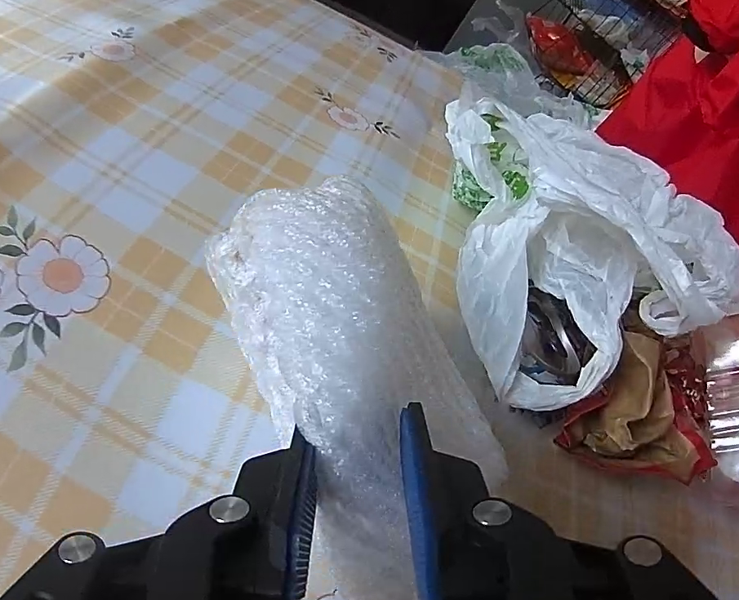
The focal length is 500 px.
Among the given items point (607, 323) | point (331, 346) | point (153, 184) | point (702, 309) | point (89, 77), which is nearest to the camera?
point (331, 346)

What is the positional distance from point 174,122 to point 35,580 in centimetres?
25.0

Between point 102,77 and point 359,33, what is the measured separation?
298 mm

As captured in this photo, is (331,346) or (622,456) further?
(622,456)

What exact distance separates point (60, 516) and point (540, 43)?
144.5 centimetres

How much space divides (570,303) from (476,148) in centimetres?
8.2

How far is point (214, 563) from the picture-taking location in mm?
62

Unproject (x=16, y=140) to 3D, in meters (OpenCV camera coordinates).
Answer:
(-0.171, -0.076, 0.191)

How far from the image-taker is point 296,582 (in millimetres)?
65

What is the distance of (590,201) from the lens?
0.588 ft

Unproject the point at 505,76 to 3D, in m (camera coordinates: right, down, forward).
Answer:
(0.332, -0.536, 1.097)

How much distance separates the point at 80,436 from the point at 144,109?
18.6 centimetres

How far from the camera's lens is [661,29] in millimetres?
1015

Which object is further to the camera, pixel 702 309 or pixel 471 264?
pixel 471 264

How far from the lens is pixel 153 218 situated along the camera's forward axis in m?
0.207

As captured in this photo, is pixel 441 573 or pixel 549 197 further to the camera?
pixel 549 197

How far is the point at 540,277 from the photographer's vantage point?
0.210 meters

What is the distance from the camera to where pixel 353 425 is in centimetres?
10.7

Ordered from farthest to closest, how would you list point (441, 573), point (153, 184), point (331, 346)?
point (153, 184) > point (331, 346) > point (441, 573)

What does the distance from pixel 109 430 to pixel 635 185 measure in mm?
268

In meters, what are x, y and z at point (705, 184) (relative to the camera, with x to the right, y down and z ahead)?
(0.422, -0.140, 0.515)

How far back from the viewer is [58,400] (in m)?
0.144

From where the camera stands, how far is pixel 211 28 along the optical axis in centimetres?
33.6
